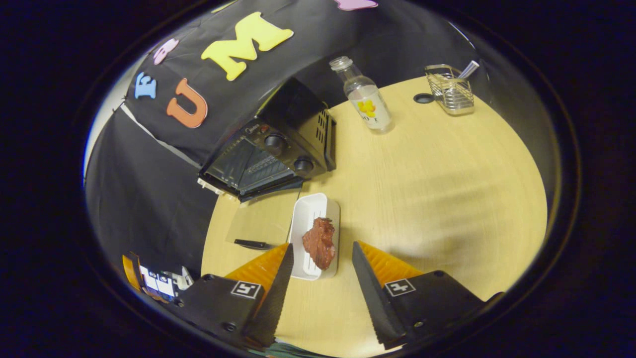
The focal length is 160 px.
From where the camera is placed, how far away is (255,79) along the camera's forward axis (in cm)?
46.5

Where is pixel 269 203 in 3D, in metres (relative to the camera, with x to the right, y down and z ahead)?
(-0.134, 0.063, 0.410)

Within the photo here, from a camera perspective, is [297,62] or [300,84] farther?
[297,62]

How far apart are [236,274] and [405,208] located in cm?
22.0

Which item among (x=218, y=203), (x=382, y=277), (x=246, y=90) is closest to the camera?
(x=382, y=277)

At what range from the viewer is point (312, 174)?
0.315 meters

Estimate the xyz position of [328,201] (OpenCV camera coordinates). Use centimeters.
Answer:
(1.3, 3.4, 24.4)

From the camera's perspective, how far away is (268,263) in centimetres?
10.2

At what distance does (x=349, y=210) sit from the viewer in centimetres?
26.1

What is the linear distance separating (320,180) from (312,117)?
0.157m

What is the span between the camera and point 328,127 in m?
0.367

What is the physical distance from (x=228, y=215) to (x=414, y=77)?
37.15 inches

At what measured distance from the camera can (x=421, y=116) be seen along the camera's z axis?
26.1cm

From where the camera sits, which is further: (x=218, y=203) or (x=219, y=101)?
(x=218, y=203)

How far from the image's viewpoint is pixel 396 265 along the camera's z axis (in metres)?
0.092

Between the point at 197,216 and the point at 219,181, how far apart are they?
87.5cm

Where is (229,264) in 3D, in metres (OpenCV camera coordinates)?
(-0.293, 0.302, 0.392)

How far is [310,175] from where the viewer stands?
1.046 feet

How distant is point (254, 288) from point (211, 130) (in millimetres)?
842

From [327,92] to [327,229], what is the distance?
56.7cm

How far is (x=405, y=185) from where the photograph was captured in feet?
0.727

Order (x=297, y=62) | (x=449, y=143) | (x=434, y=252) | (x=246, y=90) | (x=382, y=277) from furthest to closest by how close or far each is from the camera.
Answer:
(x=246, y=90), (x=297, y=62), (x=449, y=143), (x=434, y=252), (x=382, y=277)

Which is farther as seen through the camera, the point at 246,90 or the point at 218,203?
the point at 218,203
